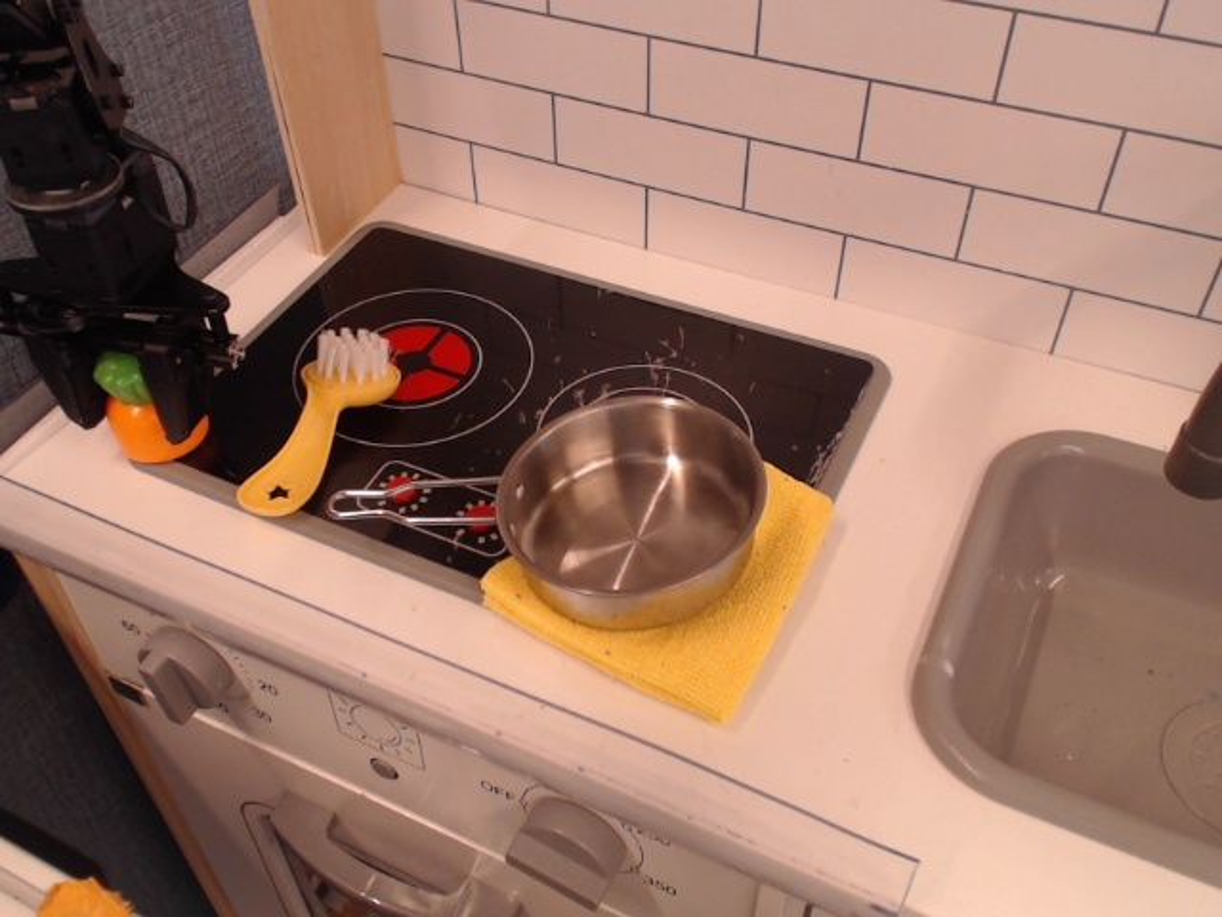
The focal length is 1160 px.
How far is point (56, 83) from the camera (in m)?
0.39
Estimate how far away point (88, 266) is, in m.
0.42
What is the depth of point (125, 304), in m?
0.43
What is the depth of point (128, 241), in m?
0.43
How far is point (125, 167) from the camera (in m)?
0.42
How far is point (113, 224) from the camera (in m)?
0.42
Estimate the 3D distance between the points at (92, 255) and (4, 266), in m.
0.06
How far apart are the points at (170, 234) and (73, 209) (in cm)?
6.0
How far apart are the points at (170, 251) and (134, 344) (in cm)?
4.0
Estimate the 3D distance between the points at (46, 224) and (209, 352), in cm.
7.0
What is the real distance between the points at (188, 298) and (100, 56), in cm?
8.7
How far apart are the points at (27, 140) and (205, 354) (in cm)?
9.6
